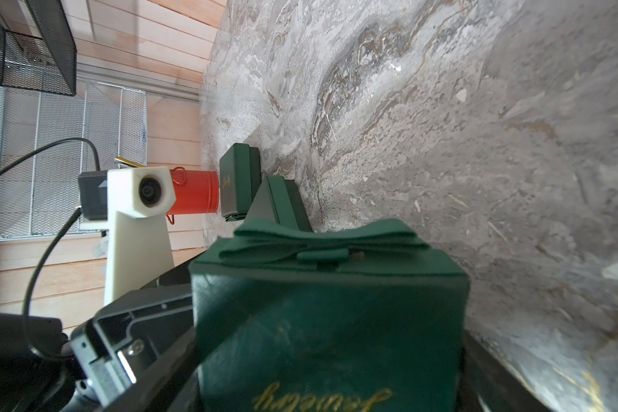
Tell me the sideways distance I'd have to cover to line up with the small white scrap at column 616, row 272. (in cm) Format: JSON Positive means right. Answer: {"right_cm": 9.9}
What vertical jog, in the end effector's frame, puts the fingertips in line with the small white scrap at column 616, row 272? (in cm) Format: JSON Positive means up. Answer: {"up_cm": 2.6}
